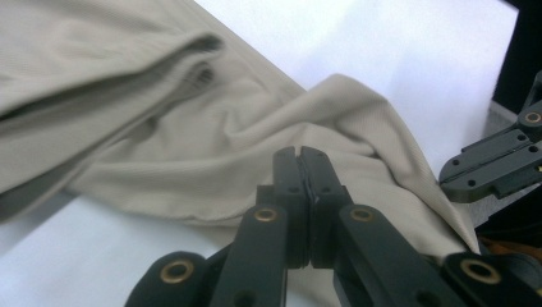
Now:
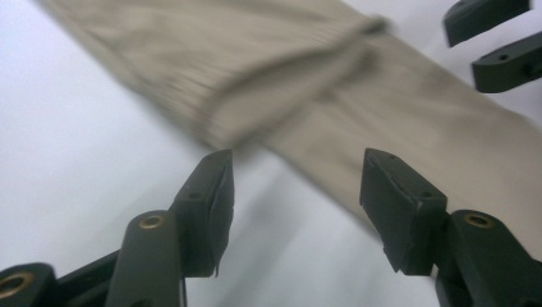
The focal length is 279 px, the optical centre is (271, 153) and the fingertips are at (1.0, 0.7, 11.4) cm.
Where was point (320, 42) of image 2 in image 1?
[128, 62]
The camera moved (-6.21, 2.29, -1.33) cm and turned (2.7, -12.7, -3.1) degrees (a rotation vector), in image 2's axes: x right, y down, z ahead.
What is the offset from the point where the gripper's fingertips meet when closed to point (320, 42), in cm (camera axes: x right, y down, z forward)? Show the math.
Match in image 1: (128, 62)
Lens distortion: small
Corrected for the turn = (128, 62) rotated by (-2.7, 12.7, 3.1) degrees = (205, 78)
Parallax in x = 205 - 320 = -115 px
Pixels from centre = 205 - 271 = -66 px
Depth = (focal length * move right - pixels from centre * move ahead) / parallax = (279 * (-6.21) - (-66) * (-1.33)) / (-115) = (-1732.59 - 87.78) / (-115) = -1820.37 / (-115) = 15.8 cm
Right of the camera = (x - centre x) * depth / focal length = (320 - 271) * 15.8 / 279 = 2.8 cm
Down from the camera = (y - centre y) * depth / focal length = (42 - 153) * 15.8 / 279 = -6.3 cm
From the fingertips = (right, down, depth) - fingertips = (2.8, -6.3, 15.8) - (1.0, 0.7, 11.4) = (1.8, -7.0, 4.4) cm
Would the fingertips close on that exact spot? no
